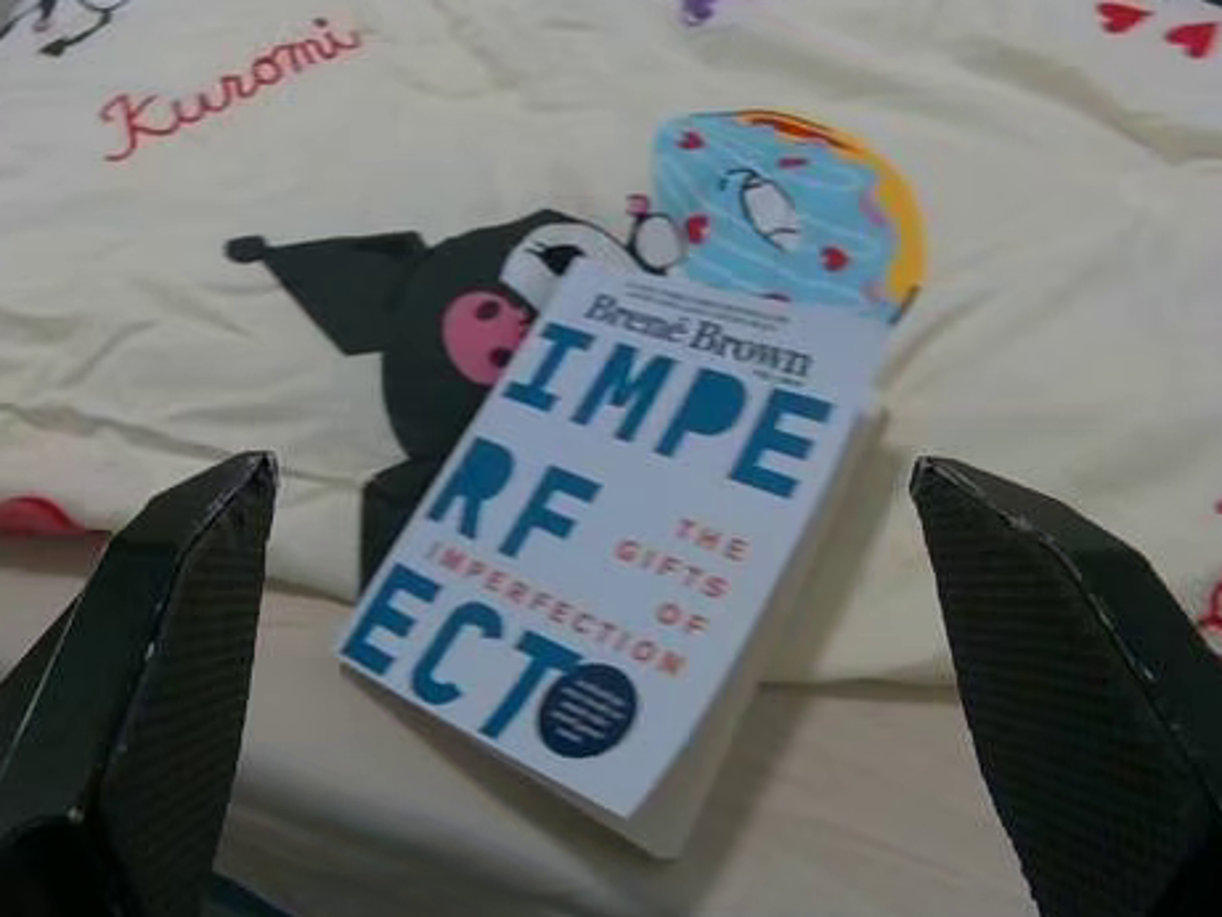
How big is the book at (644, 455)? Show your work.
Physical size ~ 19.4 cm
Endpoints: (504, 757), (721, 291)
Apparent size = sqrt((721 - 504)**2 + (757 - 291)**2) = 514 px
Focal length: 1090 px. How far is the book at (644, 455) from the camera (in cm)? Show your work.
Distance = focal length * physical size / apparent size = 1090 * 19.4 / 514 = 41.1 cm
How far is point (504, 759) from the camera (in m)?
0.369
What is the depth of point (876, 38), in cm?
54.4
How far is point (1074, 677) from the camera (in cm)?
8.3
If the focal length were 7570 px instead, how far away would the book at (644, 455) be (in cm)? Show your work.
Distance = focal length * physical size / apparent size = 7570 * 19.4 / 514 = 285.7 cm
